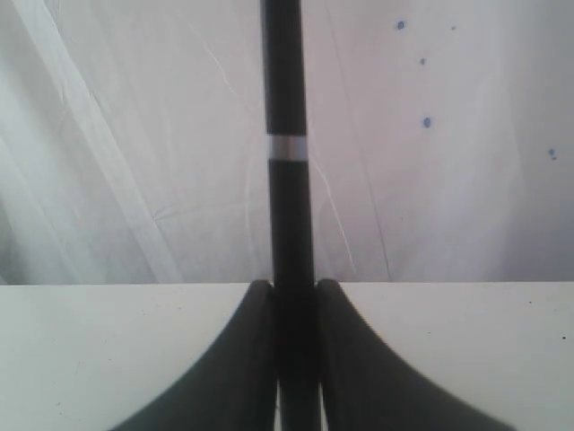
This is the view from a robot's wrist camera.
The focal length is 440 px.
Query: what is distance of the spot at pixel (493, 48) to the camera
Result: 0.420 metres.
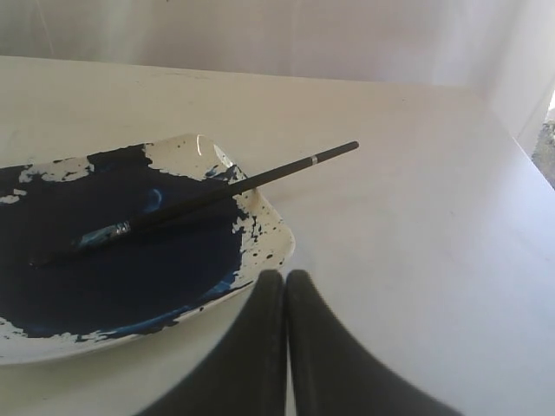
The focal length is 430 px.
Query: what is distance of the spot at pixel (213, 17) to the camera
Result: 0.745 metres.
